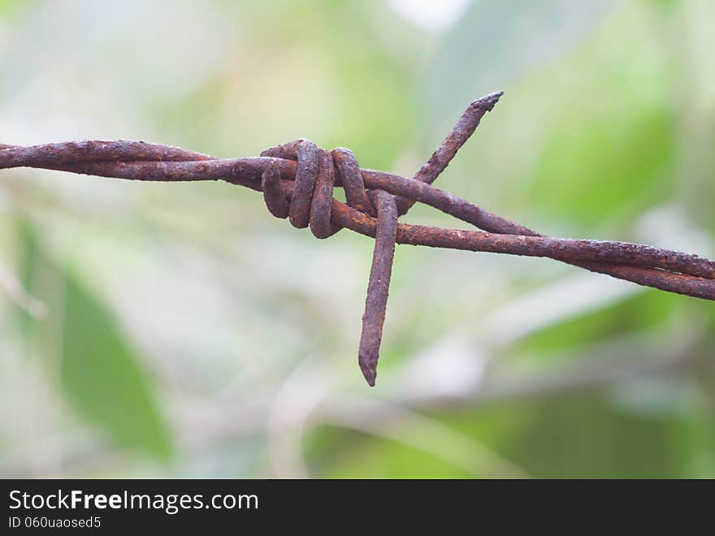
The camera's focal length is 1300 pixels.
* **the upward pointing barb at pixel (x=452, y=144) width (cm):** 0.2
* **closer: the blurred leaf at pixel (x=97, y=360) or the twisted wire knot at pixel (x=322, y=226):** twisted wire knot
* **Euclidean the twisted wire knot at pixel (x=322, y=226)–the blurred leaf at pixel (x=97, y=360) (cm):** 16.5
